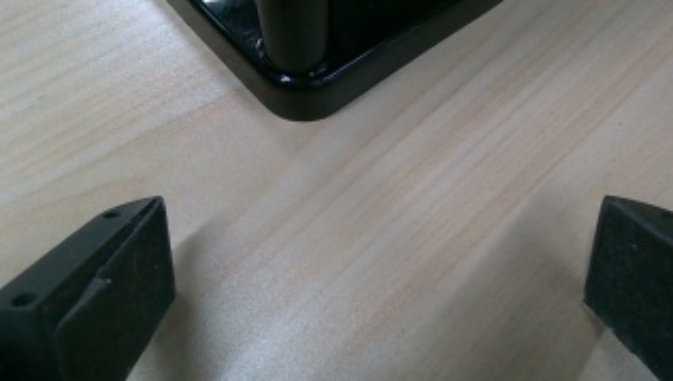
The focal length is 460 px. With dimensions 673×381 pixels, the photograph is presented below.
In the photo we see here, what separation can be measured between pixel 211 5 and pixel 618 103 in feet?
0.364

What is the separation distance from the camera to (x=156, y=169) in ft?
0.366

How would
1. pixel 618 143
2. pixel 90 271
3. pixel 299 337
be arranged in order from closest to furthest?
pixel 90 271 → pixel 299 337 → pixel 618 143

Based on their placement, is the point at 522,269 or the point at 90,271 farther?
the point at 522,269

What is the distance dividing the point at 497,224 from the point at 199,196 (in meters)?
0.070

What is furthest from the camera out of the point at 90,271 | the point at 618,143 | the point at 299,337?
the point at 618,143

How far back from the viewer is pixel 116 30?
131mm

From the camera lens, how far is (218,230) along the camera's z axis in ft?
0.344

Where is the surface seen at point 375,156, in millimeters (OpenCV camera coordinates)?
(10, -8, 114)

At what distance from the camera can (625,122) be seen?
12.0cm

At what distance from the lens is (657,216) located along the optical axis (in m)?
0.076

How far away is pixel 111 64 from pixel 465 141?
0.097 metres

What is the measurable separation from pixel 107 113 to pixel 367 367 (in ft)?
0.293

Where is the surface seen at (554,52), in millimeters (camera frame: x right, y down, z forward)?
(62, -39, 130)

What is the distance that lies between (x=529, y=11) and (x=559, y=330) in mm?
93

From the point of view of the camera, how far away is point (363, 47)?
0.114 metres

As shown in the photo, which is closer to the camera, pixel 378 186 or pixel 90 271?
pixel 90 271

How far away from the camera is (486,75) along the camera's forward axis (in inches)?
4.96

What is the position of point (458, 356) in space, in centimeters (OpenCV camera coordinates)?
(2.5, 3.4, 9.4)

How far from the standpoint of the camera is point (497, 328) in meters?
0.096

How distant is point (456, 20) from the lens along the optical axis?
0.423 ft

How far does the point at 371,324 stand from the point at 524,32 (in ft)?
0.311

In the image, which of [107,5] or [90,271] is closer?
[90,271]
